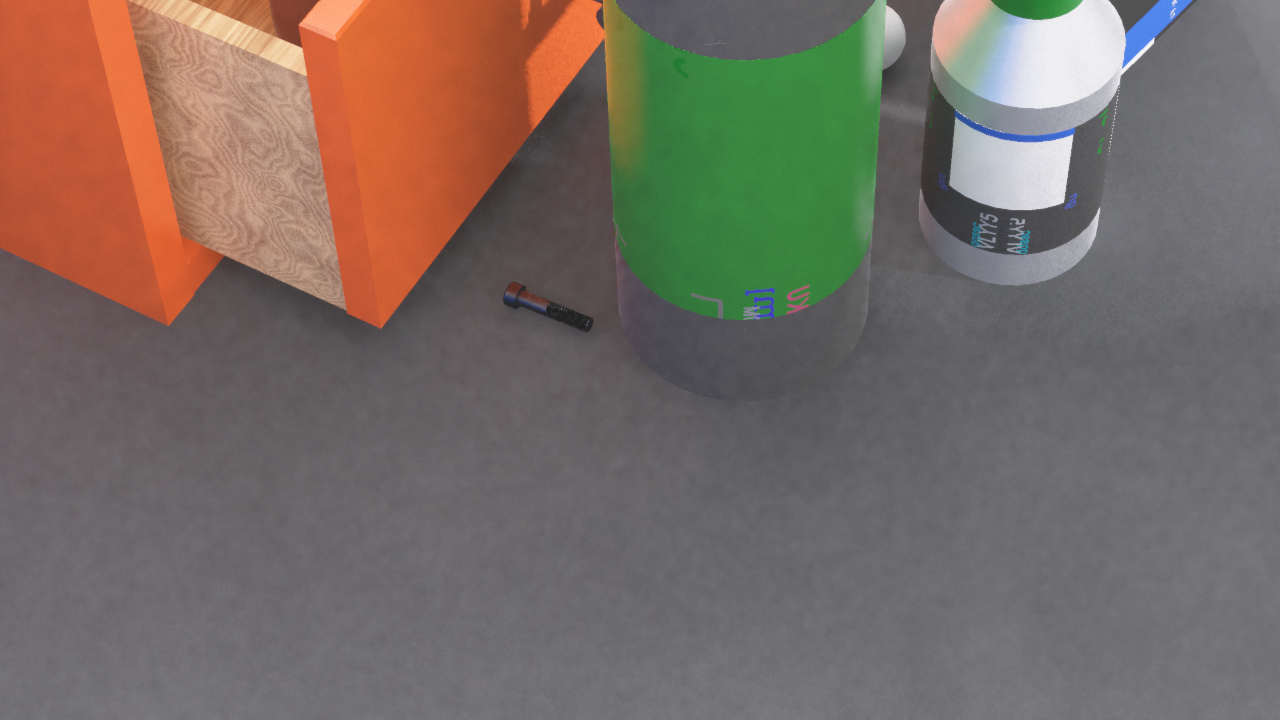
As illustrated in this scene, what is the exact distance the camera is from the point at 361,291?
88.2 cm

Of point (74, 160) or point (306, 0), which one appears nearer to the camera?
point (74, 160)

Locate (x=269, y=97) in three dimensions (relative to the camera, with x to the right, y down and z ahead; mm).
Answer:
(-103, -73, 833)

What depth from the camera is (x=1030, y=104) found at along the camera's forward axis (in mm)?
850

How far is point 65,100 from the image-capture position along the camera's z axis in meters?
0.845

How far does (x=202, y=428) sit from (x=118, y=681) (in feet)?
0.288

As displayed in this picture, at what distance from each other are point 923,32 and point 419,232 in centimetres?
19.4

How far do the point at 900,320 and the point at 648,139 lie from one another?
0.431 ft

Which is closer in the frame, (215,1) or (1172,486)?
(1172,486)

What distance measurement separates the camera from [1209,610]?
84.6cm

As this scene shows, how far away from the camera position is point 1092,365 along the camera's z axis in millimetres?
897

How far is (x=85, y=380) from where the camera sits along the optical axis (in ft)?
2.963

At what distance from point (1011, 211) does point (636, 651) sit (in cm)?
17.3

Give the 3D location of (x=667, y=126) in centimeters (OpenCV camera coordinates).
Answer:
(0.7, -6.2, 80.3)

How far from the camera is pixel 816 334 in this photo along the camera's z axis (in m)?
0.876

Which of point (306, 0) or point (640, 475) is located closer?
point (640, 475)

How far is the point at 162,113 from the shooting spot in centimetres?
87.0

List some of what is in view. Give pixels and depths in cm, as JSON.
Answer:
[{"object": "bolt", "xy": [545, 307], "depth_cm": 90.8}]
